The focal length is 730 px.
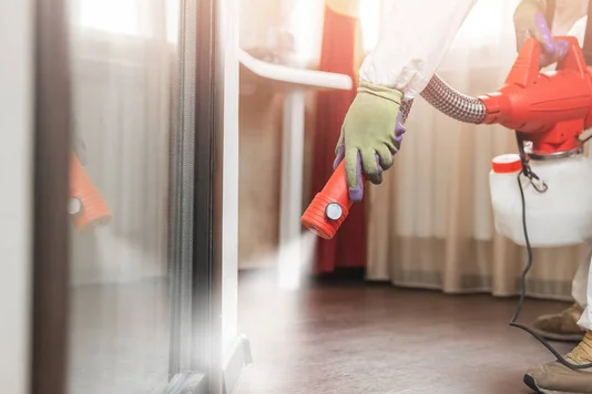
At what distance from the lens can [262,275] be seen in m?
2.17

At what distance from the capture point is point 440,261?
6.87 feet

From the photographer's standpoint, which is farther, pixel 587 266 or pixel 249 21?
pixel 249 21

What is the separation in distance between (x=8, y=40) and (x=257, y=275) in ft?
5.82

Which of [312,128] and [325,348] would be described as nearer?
[325,348]

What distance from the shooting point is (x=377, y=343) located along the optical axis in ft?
4.41

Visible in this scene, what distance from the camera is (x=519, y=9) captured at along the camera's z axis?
1.33 meters

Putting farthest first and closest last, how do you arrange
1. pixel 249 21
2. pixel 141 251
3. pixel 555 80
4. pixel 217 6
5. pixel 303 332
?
pixel 249 21, pixel 303 332, pixel 555 80, pixel 217 6, pixel 141 251

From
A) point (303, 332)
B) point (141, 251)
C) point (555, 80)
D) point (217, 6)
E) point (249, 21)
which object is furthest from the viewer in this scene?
point (249, 21)

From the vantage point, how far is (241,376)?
109 cm

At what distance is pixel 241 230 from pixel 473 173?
0.68m

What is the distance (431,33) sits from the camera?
946 mm

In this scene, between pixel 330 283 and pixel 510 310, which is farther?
pixel 330 283

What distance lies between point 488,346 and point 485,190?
726mm

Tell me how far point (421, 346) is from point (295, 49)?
1086 mm

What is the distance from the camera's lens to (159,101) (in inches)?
31.1

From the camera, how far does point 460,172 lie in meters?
2.01

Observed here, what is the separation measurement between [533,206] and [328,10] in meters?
1.09

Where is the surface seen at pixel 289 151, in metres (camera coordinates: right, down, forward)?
(-0.02, -0.12, 1.97)

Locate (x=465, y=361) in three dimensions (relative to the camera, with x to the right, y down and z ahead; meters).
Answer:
(0.28, 0.27, 1.22)

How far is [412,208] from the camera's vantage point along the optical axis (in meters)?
2.12

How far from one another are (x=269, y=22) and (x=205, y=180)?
131cm

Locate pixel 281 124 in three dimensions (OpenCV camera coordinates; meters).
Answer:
(-0.04, -0.21, 2.16)
